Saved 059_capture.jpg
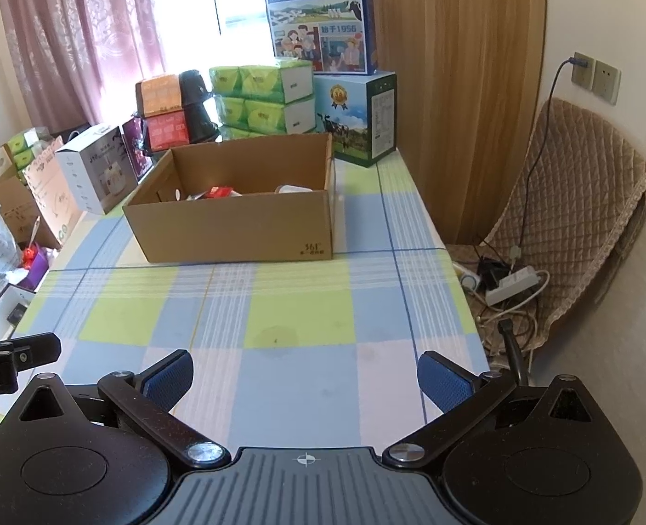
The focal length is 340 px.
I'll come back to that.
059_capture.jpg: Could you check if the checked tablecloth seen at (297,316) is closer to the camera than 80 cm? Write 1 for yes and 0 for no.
1
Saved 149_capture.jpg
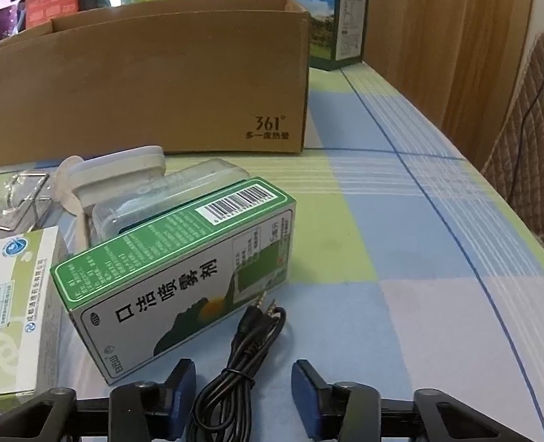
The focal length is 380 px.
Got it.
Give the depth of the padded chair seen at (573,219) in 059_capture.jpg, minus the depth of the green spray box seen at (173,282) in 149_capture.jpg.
50.5 cm.
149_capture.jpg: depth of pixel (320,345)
18.0 cm.
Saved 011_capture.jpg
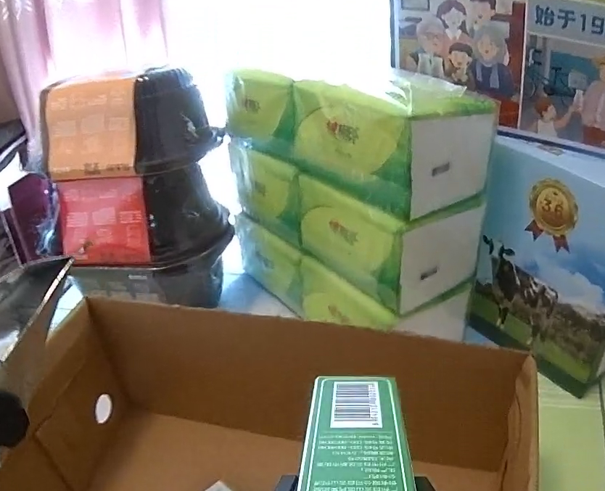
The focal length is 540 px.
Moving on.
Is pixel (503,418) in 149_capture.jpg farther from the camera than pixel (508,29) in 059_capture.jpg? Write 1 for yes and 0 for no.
0
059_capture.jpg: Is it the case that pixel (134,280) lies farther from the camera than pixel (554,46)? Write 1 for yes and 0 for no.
0
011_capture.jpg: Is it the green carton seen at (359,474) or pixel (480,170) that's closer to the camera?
The green carton seen at (359,474).
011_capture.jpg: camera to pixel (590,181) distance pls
36.1 cm.
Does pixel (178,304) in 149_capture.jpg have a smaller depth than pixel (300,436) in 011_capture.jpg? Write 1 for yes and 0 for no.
1
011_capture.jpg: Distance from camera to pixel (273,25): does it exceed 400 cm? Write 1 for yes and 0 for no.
0
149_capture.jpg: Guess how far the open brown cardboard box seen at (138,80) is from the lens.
28.9 cm.
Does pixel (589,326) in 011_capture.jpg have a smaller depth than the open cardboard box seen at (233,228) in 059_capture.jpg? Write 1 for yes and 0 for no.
1
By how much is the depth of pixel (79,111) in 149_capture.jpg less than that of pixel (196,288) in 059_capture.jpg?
22.5 cm.
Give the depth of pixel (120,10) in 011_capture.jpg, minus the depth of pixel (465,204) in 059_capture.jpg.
26.9 cm.
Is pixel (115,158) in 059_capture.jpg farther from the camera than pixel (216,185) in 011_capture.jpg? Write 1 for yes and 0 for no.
1
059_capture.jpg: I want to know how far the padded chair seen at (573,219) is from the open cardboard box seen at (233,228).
75.3 cm.
